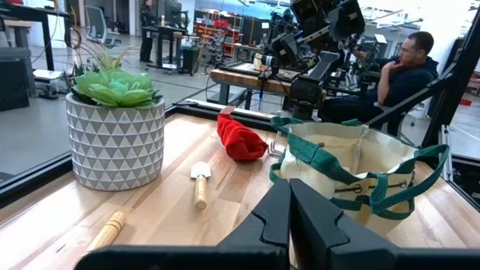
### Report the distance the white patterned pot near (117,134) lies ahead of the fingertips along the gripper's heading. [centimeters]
approximately 24.9 cm

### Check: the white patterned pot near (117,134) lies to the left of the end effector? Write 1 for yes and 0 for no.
1

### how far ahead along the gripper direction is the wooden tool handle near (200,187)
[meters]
approximately 0.266 m

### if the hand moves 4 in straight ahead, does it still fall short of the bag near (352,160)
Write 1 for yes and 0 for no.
1

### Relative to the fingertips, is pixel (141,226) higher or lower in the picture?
lower

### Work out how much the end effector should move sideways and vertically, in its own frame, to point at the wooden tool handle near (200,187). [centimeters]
left: 10.7 cm / down: 13.9 cm

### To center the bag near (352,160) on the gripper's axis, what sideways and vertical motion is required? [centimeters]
right: 9.8 cm / down: 6.8 cm

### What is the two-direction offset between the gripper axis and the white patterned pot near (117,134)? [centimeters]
left: 21.2 cm / down: 4.9 cm

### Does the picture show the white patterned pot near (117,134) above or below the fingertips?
above

